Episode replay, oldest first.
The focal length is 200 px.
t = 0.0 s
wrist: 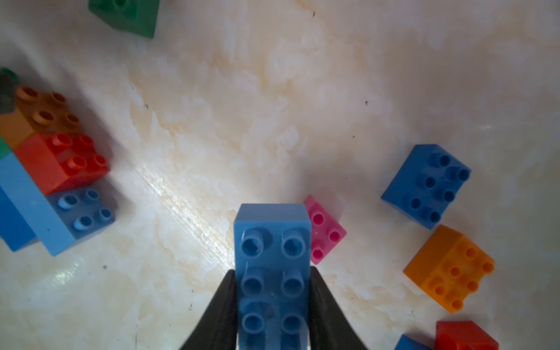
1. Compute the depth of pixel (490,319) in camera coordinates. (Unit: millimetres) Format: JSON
{"answer_mm": 168}
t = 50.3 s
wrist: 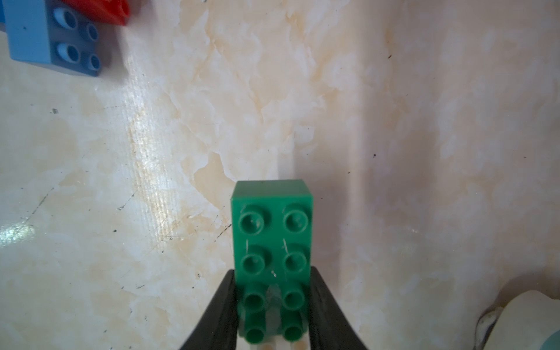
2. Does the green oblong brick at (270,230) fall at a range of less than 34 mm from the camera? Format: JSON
{"answer": false}
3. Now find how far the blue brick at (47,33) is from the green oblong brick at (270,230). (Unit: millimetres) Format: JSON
{"answer_mm": 146}
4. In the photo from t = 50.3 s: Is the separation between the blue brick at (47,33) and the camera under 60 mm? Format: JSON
{"answer": false}
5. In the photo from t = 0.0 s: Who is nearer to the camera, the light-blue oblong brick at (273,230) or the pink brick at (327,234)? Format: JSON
{"answer": "light-blue oblong brick"}
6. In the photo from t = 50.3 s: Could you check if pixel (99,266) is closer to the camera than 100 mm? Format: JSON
{"answer": false}
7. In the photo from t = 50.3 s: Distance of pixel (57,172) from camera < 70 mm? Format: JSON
{"answer": false}
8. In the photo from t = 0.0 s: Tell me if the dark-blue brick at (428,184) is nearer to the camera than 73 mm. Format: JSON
{"answer": false}
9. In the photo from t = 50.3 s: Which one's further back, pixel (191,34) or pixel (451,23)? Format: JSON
{"answer": "pixel (451,23)"}
